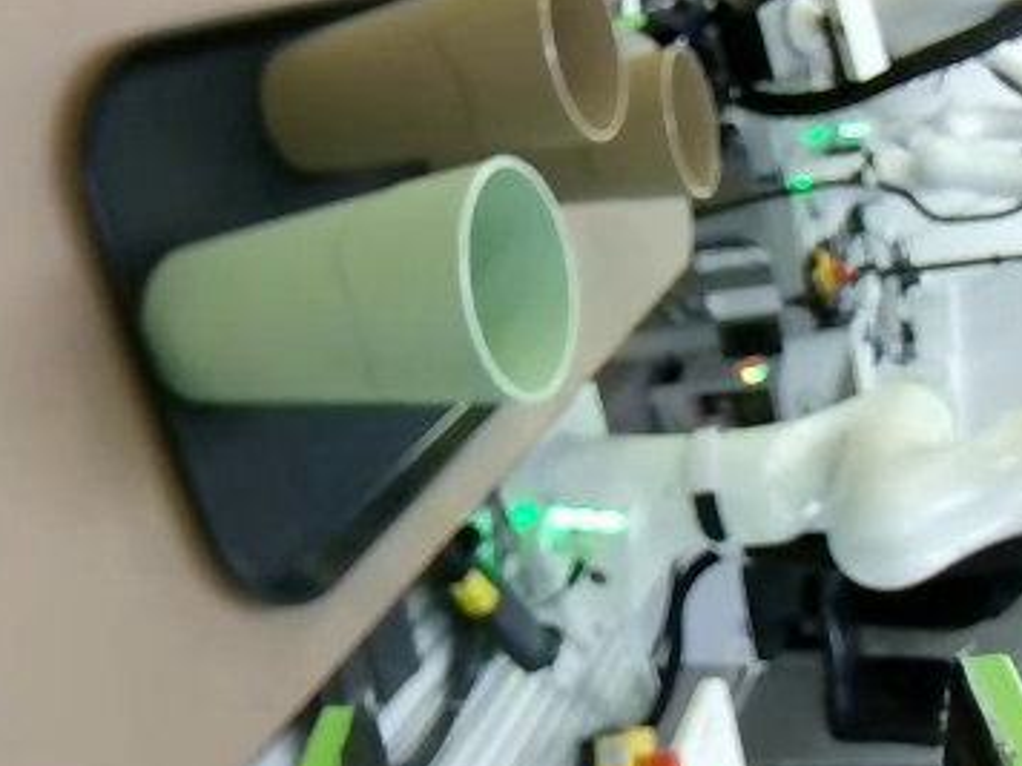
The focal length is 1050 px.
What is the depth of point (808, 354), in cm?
271.2
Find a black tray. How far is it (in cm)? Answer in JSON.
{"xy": [291, 483], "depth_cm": 47.5}
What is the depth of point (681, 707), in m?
1.25
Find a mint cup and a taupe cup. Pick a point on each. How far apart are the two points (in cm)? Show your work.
Mint cup: pixel (420, 291), depth ≈ 33.1 cm
Taupe cup: pixel (463, 73), depth ≈ 42.2 cm
Offset across the image ≈ 9.3 cm
Depth offset = 42.2 - 33.1 = 9.1 cm
Straight-line distance = √(offset across the image² + depth offset²) = √(9.3² + 9.1²) = 13.0 cm
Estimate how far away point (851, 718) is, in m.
2.86
